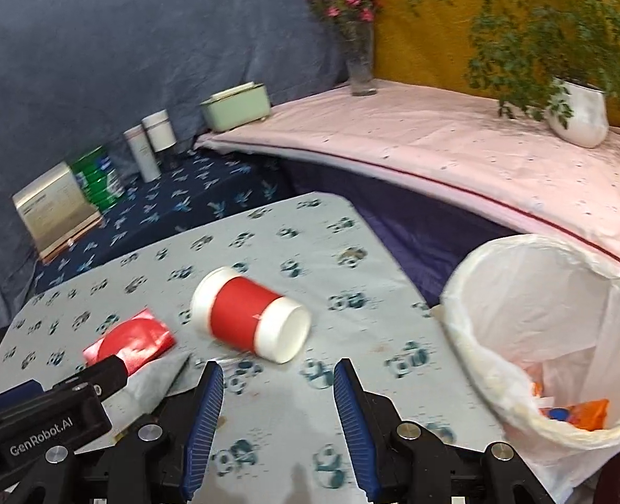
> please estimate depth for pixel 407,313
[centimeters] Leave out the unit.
28.5
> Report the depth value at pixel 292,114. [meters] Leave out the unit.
0.939
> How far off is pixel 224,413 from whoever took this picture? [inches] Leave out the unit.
9.1
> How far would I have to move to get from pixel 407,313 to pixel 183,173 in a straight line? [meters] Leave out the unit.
0.850
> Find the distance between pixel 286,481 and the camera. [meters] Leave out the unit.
0.179
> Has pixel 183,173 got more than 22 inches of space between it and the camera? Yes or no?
yes
